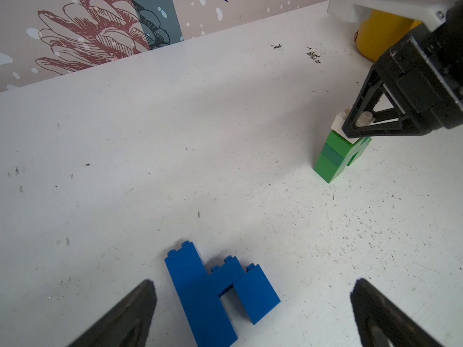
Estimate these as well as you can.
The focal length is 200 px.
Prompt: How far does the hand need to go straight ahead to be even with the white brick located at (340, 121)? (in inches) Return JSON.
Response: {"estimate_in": 6.6}

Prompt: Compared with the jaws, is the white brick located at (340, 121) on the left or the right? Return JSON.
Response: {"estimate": "right"}

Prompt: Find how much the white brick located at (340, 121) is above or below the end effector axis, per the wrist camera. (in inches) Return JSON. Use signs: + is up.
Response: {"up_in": 1.4}

